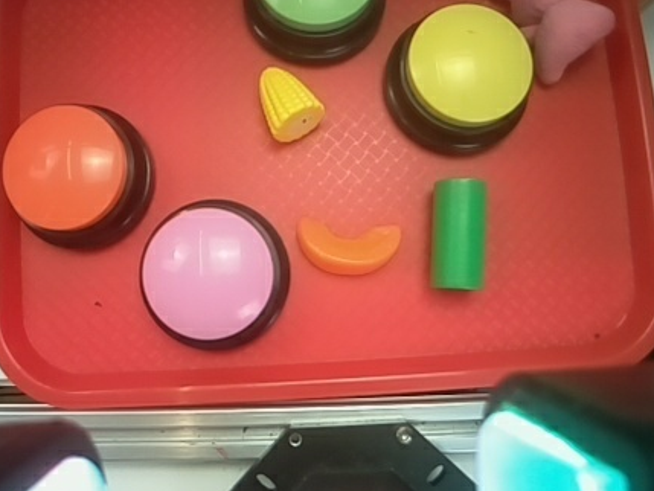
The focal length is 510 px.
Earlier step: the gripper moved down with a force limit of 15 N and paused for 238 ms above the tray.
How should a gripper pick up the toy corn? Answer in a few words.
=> Grip it gently across its sides.
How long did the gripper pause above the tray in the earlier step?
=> 238 ms
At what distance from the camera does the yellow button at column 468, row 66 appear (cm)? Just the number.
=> 28.1
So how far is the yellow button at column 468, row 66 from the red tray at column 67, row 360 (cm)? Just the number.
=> 28.4
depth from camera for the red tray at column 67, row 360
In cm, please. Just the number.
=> 28.4
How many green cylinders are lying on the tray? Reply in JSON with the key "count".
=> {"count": 1}
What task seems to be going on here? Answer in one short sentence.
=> A robot gripper seems to be about to press buttons or pick up toys on a tray.
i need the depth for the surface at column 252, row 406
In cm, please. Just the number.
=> 28.6
